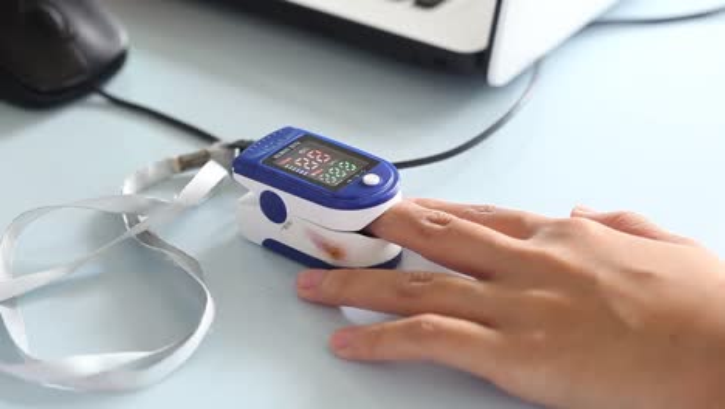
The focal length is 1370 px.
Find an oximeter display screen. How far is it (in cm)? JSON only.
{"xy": [321, 161], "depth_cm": 40.9}
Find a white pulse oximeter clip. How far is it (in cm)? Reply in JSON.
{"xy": [316, 200], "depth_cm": 39.5}
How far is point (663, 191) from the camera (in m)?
0.447
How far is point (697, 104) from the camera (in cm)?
50.0
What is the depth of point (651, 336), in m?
0.364
